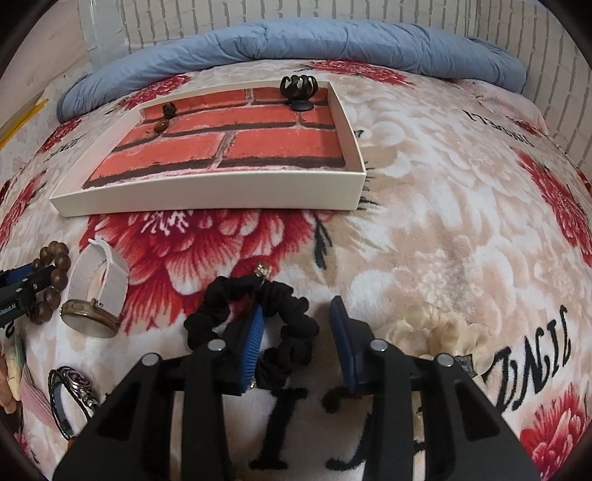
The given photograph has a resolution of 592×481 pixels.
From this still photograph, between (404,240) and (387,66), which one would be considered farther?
(387,66)

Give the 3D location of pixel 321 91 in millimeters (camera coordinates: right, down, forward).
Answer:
(37, -223, 280)

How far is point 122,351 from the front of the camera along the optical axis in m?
0.10

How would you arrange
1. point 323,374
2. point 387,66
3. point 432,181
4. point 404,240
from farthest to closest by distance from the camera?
point 387,66 > point 432,181 > point 404,240 > point 323,374

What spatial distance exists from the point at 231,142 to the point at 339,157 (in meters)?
0.12

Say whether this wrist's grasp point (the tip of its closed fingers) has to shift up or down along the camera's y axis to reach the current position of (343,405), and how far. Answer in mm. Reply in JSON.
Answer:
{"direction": "down", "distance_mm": 44}

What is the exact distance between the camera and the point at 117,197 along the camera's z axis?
0.15m

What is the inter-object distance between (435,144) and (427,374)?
0.850 ft

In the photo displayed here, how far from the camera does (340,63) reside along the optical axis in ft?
1.59

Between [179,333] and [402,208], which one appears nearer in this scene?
[179,333]

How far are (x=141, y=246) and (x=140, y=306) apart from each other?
0.168ft

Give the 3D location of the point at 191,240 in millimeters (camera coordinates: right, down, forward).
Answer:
(-76, -2, 153)

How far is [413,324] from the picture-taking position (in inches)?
3.76

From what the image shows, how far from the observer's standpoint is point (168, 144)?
22.7cm

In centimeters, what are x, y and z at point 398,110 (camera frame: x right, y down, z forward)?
(14.7, -19.1, 26.6)

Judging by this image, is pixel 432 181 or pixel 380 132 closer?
pixel 432 181

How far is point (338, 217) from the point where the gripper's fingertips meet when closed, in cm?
7.2

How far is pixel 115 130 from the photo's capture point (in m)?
0.24

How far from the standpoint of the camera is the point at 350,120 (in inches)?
9.99

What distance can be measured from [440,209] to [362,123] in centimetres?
15.2

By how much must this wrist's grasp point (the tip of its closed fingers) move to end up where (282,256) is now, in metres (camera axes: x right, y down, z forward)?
(-0.010, -0.028, 0.016)

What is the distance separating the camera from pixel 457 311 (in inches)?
4.49

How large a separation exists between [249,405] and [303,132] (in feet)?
0.81

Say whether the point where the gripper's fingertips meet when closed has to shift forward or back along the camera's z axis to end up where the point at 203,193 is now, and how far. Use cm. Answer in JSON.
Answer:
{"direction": "forward", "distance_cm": 1.9}

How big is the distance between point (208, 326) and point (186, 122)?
0.945ft

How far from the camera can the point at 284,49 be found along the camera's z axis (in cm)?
49.0

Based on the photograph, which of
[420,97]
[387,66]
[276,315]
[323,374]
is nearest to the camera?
[323,374]
